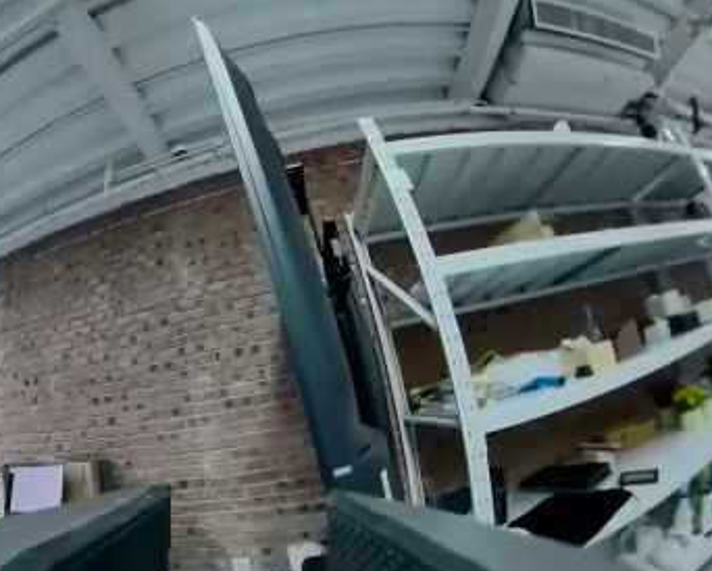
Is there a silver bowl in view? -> No.
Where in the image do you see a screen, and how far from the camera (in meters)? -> (x=288, y=274), 0.23 metres
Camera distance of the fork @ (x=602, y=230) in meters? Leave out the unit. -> No fork in view.
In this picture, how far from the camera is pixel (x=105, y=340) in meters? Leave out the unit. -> 1.28
